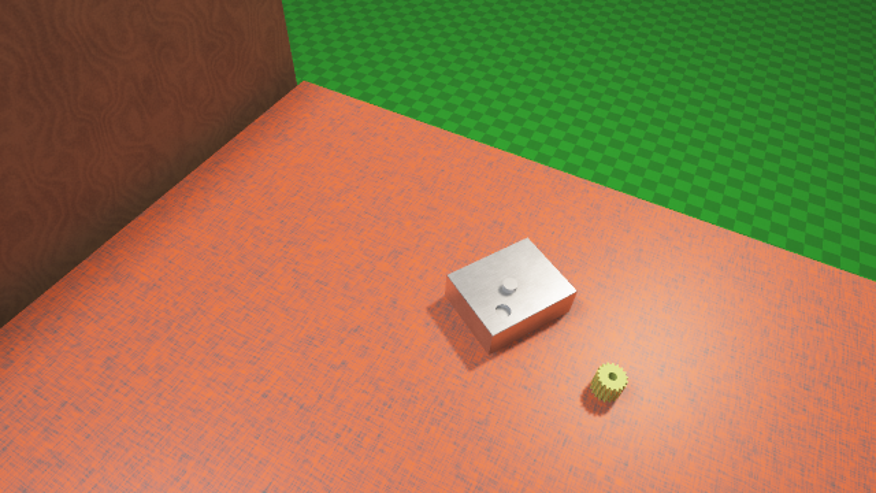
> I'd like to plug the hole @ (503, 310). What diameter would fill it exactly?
1.4 centimetres
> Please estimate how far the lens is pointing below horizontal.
50°
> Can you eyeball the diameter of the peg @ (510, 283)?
1.3 centimetres
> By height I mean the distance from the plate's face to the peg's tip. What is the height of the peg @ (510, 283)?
0.6 centimetres
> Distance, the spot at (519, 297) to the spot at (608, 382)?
10.0 centimetres
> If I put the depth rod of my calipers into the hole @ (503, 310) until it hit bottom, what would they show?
0.4 centimetres
